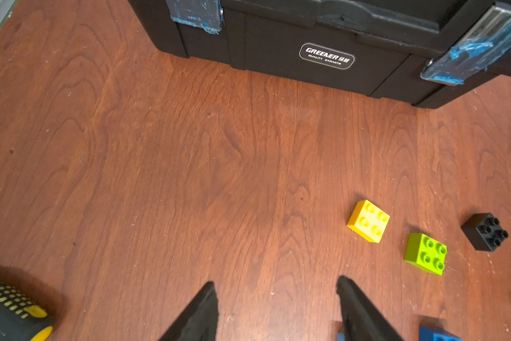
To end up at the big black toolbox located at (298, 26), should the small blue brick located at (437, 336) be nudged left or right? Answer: Left
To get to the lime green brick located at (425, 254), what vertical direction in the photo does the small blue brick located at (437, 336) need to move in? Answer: Up
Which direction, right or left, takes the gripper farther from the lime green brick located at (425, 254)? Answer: Left
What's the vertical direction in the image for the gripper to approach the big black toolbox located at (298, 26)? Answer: Up
